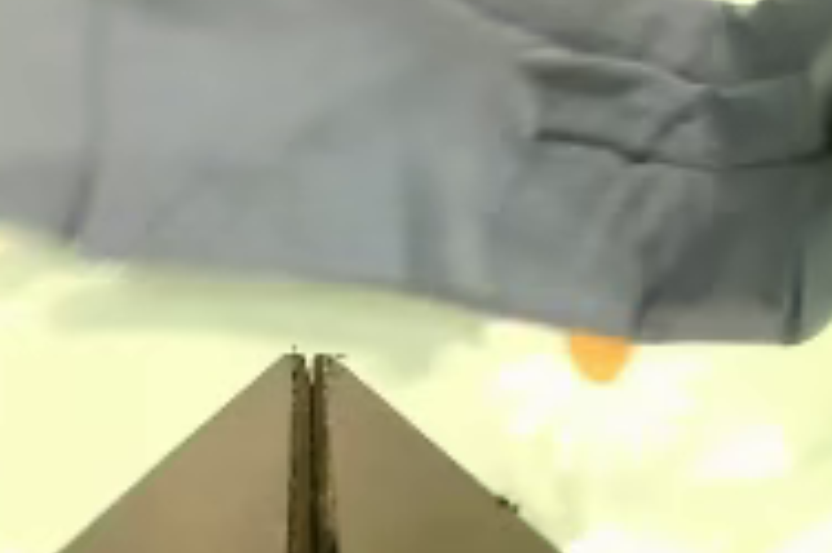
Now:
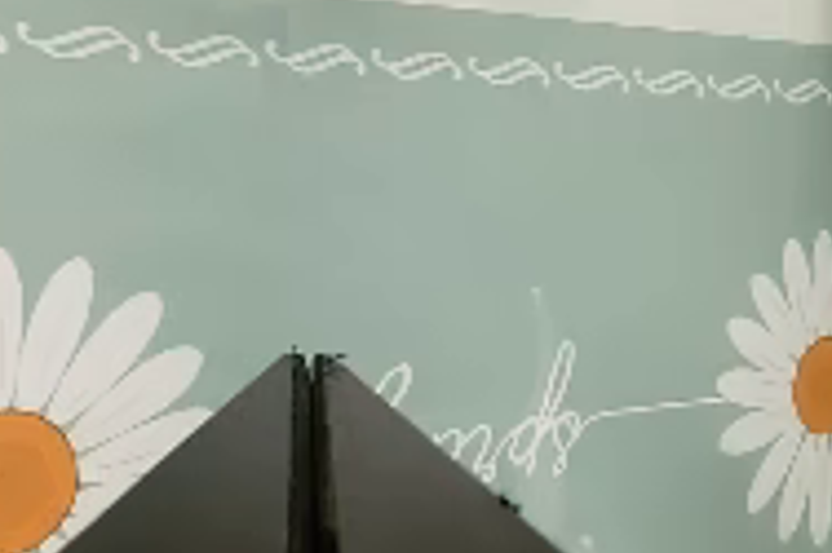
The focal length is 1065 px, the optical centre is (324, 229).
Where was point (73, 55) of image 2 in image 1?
out of view
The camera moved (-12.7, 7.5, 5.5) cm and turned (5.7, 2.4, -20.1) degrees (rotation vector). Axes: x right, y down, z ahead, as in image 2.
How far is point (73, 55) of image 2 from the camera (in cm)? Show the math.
Match in image 1: out of view, so can't triangulate
Estimated depth ≈ 27.7 cm
